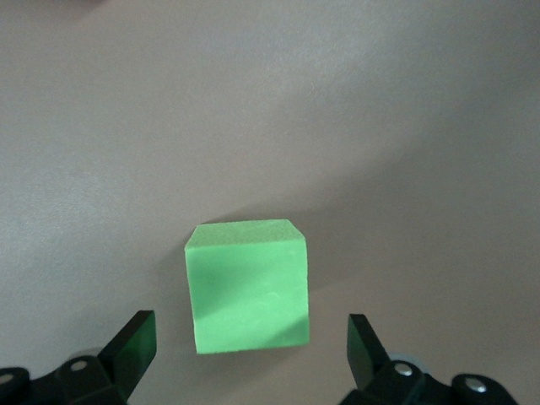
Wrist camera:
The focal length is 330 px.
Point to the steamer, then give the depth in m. not visible
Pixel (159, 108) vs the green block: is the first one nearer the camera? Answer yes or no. no
